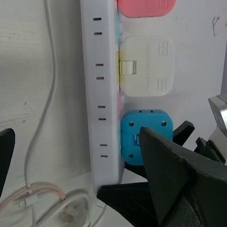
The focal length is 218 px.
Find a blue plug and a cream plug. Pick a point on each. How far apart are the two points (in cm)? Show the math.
Blue plug: pixel (150, 119), depth ≈ 24.3 cm
Cream plug: pixel (147, 66), depth ≈ 22.2 cm
Offset across the image ≈ 5.8 cm
Depth offset = 24.3 - 22.2 = 2.1 cm
Distance = √(offset across the image² + depth offset²) = √(5.8² + 2.1²) = 6.2 cm
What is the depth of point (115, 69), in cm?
21.0
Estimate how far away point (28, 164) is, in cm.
23.5
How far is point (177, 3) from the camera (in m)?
0.382
